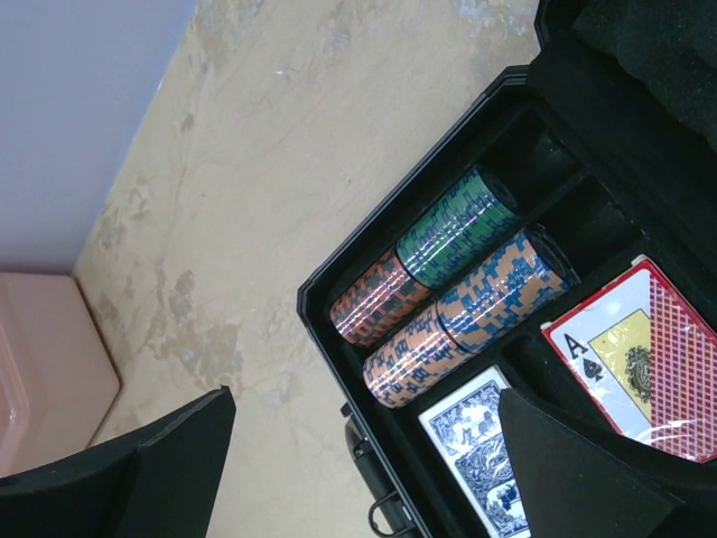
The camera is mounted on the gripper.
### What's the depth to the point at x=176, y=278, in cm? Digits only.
52

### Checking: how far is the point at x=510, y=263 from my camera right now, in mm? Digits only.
251

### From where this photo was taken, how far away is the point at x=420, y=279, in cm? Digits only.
29

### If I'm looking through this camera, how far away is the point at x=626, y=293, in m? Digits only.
0.23

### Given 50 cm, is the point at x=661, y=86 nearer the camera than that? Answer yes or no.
yes

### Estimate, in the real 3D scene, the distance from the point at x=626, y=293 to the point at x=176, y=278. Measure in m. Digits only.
0.44

